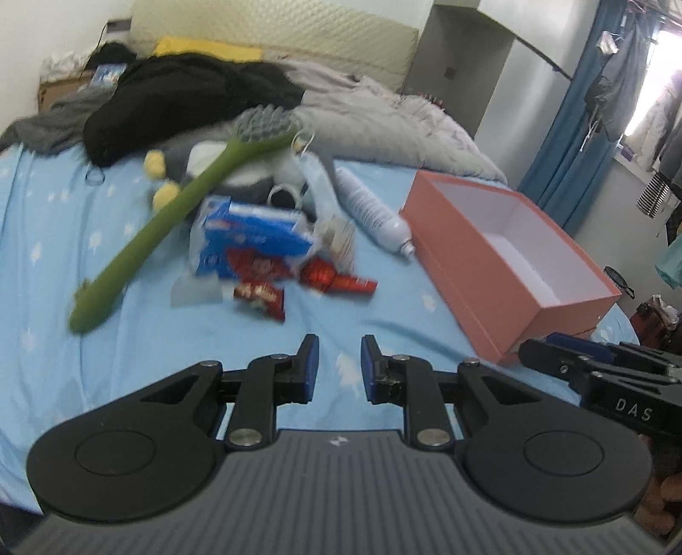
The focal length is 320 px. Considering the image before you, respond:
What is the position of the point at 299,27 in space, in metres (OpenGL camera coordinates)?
(-0.254, 1.474, -1.531)

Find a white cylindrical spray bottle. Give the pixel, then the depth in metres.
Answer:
(371,209), 0.545 metres

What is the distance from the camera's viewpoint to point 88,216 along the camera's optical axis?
0.398 meters

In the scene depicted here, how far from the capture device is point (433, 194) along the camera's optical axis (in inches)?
19.99

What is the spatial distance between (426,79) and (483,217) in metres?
1.843

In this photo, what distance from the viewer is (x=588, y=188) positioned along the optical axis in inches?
71.12

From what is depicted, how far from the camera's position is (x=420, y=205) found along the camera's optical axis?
0.542 metres

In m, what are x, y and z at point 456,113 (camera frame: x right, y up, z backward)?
(0.857, 1.139, -2.048)

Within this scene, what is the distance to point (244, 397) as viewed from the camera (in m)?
0.076

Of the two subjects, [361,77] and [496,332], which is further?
[361,77]

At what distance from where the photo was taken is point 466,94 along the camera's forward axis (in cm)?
192.8

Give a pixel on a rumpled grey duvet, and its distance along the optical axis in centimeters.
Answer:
(383, 127), 78.8 centimeters

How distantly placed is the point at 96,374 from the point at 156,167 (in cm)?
32.2

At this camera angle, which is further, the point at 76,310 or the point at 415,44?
the point at 415,44

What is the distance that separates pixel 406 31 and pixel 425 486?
2.367 meters

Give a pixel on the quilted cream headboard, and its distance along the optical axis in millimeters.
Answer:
(273, 30), 1506 millimeters

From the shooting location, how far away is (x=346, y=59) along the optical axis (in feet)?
5.710

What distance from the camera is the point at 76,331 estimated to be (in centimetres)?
25.5

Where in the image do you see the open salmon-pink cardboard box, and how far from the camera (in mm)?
(464, 273), 438 mm

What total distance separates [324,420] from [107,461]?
0.268m

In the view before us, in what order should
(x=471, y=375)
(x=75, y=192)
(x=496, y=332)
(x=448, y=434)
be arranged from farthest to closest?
1. (x=75, y=192)
2. (x=496, y=332)
3. (x=471, y=375)
4. (x=448, y=434)
